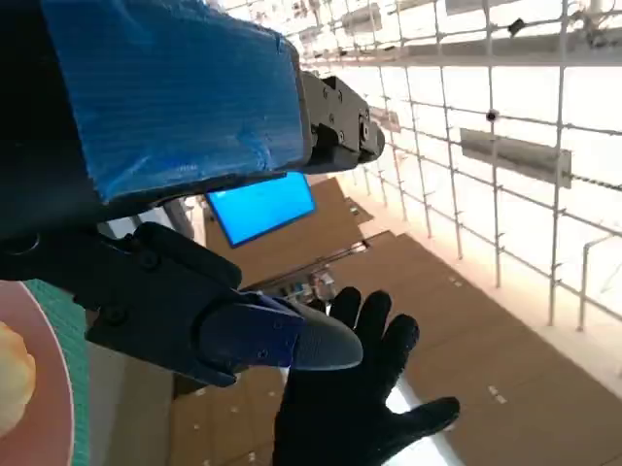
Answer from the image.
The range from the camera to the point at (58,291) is 50.4 centimeters.
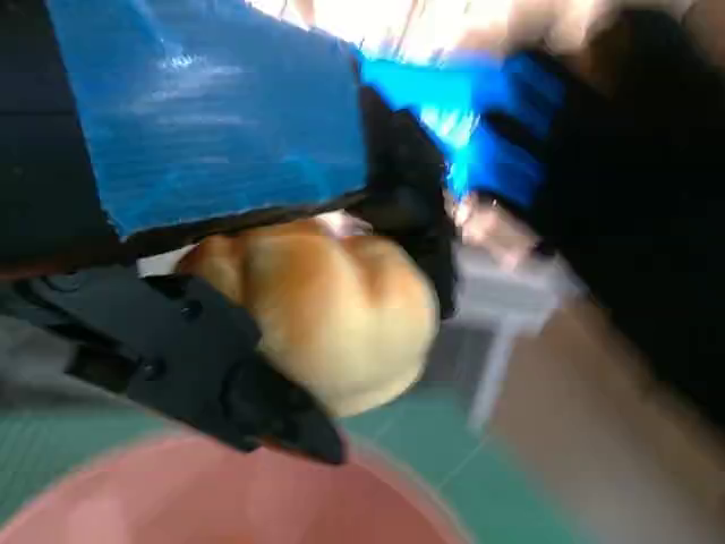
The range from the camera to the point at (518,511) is 34.3 centimeters.
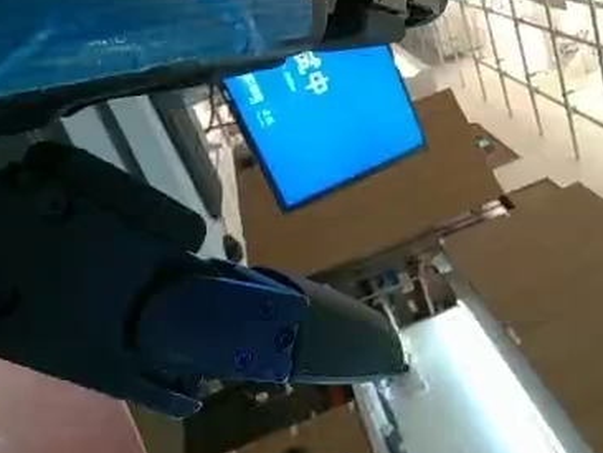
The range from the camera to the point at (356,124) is 136.5 centimeters.
